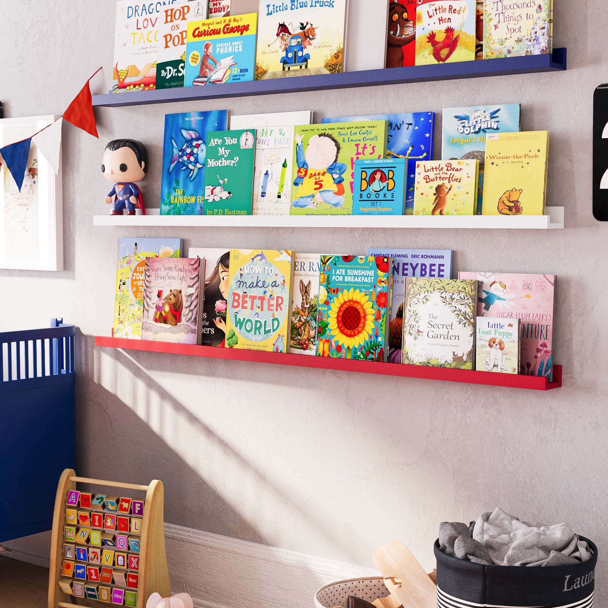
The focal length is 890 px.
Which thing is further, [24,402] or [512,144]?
[24,402]

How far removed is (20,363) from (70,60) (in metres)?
1.04

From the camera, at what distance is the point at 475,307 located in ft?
7.15

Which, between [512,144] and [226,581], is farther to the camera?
[226,581]

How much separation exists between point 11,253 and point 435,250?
1.67 metres

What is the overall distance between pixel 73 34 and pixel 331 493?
174cm

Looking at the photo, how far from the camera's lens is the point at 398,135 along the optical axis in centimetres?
231

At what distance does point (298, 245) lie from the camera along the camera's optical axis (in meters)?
2.54

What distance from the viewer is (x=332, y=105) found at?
2461 millimetres

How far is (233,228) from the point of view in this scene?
2659 millimetres

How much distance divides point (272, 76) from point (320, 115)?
17 cm

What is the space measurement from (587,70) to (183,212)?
4.07ft

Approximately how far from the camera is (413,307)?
2.25 metres

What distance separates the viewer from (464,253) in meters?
2.25

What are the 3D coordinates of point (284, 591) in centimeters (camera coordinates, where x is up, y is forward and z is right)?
(-83, 257, -6)

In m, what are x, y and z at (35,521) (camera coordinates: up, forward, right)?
(-0.71, 2.89, -0.87)

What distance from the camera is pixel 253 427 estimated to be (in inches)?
104

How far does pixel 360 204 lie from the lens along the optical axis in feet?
7.71

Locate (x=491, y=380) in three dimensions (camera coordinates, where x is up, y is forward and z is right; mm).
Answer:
(-182, 2103, 445)

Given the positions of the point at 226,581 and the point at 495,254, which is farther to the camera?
the point at 226,581

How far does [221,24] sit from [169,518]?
153 cm
